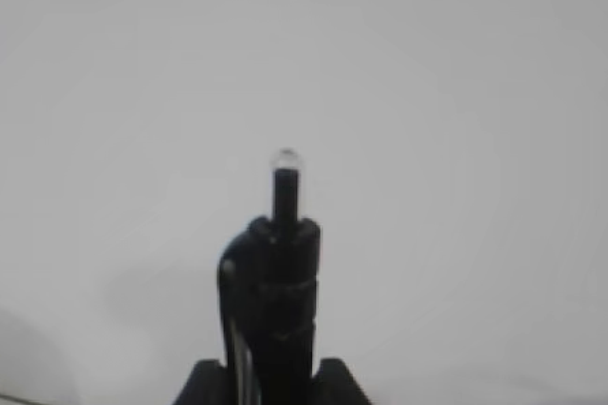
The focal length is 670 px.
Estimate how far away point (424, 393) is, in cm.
35.2
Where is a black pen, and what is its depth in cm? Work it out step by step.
Pixel: (277, 277)
Opposite edges: (229, 369), (312, 373)
Apparent size = √((312 − 229)² + (373 − 369)²) = 83 px
Real size ≈ 1.4 cm
Depth = focal length × real size ÷ apparent size = 670 × 1.4 ÷ 83 = 11.3 cm
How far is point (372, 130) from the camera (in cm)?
48.8
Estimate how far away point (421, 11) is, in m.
0.587
